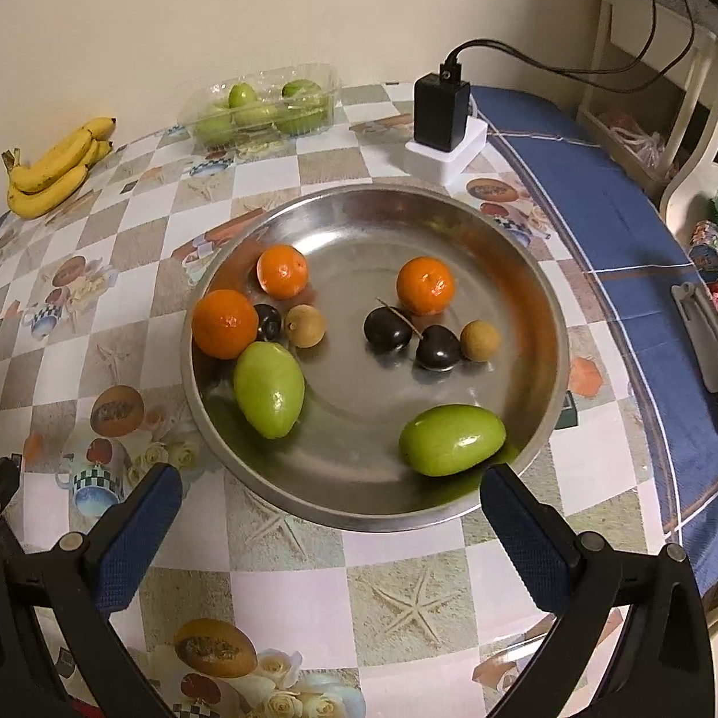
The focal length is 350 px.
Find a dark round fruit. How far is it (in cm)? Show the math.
Location: (386, 331)
Opposite edges: (375, 308), (397, 349)
Size in pixels = √((397 − 375)² + (349 − 308)²) = 47 px
Real size ≈ 2.8 cm
Distance = focal length × real size / size in pixels = 350 × 2.8 / 47 = 20.9 cm
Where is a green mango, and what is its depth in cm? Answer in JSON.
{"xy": [446, 441], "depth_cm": 16.1}
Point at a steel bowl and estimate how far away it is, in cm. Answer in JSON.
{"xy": [337, 472], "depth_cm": 19.1}
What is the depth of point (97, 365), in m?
0.243
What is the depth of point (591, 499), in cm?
16.3
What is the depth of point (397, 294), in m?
0.237
